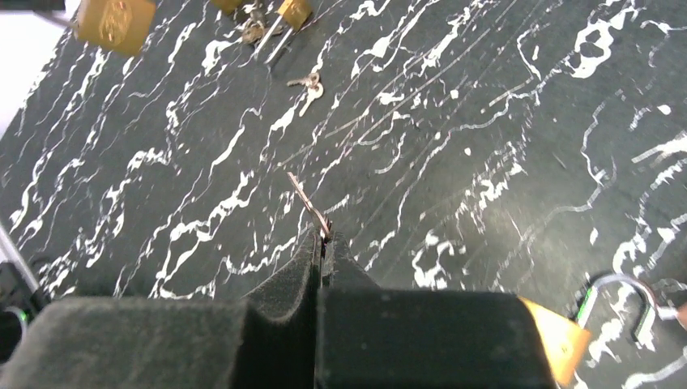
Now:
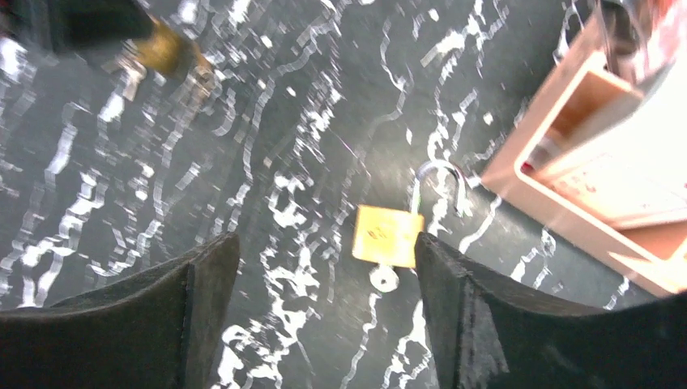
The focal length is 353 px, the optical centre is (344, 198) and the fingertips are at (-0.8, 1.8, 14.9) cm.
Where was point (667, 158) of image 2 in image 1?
out of view
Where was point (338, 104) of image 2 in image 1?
[516, 177]
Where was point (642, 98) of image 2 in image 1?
out of view
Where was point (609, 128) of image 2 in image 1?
out of view
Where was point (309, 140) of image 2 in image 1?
[473, 206]
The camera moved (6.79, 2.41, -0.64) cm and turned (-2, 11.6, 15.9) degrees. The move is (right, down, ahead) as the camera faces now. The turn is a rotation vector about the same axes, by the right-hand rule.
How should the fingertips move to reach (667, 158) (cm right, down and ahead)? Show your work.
Match in image 1: out of view, so can't triangulate
Depth by eye ≈ 13.5 cm
Right of the camera ≈ 12.6 cm
Down from the camera ≈ -1.5 cm
Offset = (right, down, depth) − fingertips = (12.6, -1.5, 13.5) − (-0.8, 1.8, 14.9) = (13.4, -3.3, -1.4) cm
Between the fingers? no
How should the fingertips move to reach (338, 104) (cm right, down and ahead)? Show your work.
Match in image 1: (516, 177)
Lens distortion: small
With the camera's turn undone = (516, 177) rotated by (2, -11.6, -15.9) degrees = (423, 133)
Disparity in x = 423 − 338 = 85 px
Pixels from centre = 423 − 344 = 79 px
Depth = (focal length × move right − pixels from centre × move ahead) / disparity = (353 × 6.79 − 79 × (-0.64)) / 85 = (2396.87 − (-50.56)) / 85 = 2447.43 / 85 = 28.8 cm
Right of the camera = (x − centre x) × depth / focal length = (338 − 344) × 28.8 / 353 = -0.5 cm
Down from the camera = (y − centre y) × depth / focal length = (104 − 198) × 28.8 / 353 = -7.7 cm
Offset = (right, down, depth) − fingertips = (-0.5, -7.7, 28.8) − (-0.8, 1.8, 14.9) = (0.3, -9.5, 13.9) cm
Between the fingers? no
